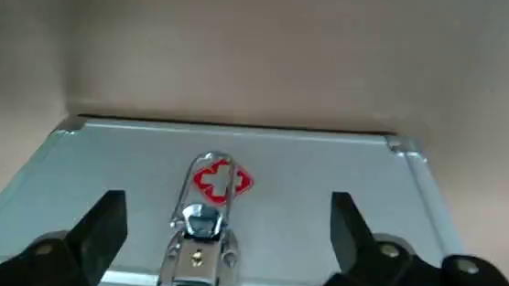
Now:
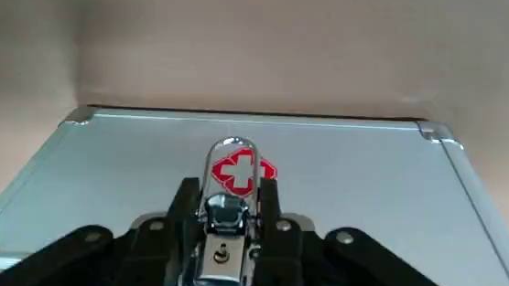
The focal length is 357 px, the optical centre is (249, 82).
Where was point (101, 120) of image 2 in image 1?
[90, 129]
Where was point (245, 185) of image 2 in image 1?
[223, 194]
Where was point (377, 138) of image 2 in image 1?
[347, 151]
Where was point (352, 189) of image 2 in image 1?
[321, 199]
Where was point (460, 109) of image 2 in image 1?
[425, 124]
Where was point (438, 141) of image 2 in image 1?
[403, 154]
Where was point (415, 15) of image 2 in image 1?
[382, 39]
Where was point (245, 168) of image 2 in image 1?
[223, 178]
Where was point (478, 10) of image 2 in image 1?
[439, 37]
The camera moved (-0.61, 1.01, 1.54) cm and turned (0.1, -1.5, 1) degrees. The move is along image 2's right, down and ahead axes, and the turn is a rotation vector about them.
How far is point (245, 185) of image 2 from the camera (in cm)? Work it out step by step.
Match in image 1: (223, 194)
Lens distortion: small
Corrected for the turn = (223, 194) rotated by (-0.1, 1.5, -1) degrees = (234, 195)
Shift in x = 234 - 245 = -11 px
Pixels from centre = 234 - 249 = -15 px
Depth = (focal length * move right - pixels from centre * move ahead) / shift = (357 * (-0.61) - (-15) * 1.54) / (-11) = (-217.77 - (-23.1)) / (-11) = -194.67 / (-11) = 17.7 cm
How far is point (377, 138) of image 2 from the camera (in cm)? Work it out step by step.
Match in image 1: (347, 151)
Lens distortion: small
Corrected for the turn = (347, 151) rotated by (-0.1, 1.5, -1) degrees = (358, 150)
Shift in x = 358 - 377 = -19 px
Pixels from centre = 358 - 249 = 109 px
Depth = (focal length * move right - pixels from centre * move ahead) / shift = (357 * (-0.61) - 109 * 1.54) / (-19) = (-217.77 - 167.86) / (-19) = -385.63 / (-19) = 20.3 cm
